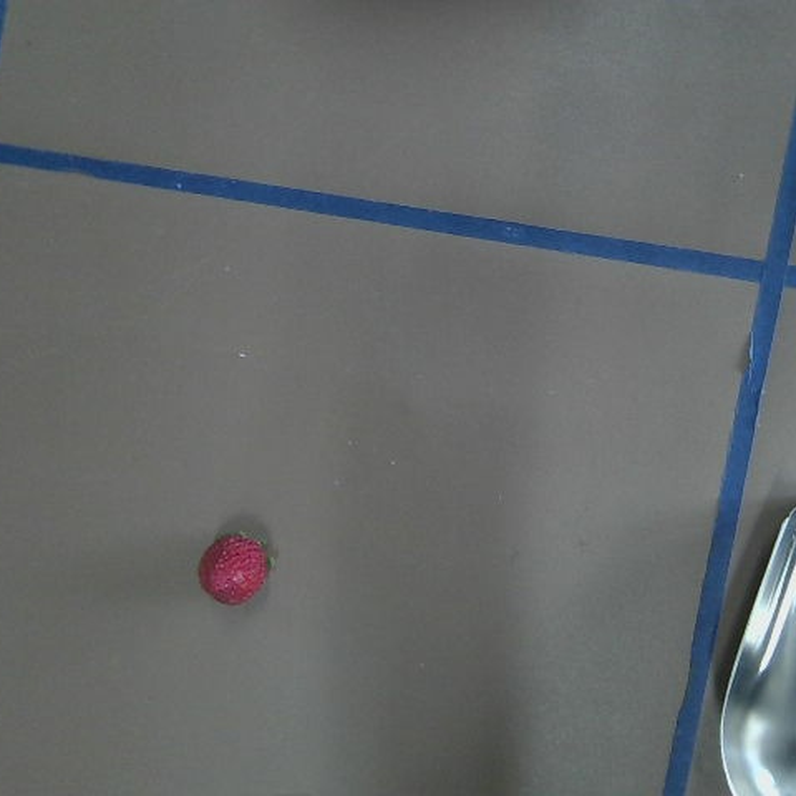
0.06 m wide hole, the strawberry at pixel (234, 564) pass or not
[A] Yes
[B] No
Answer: [A] Yes
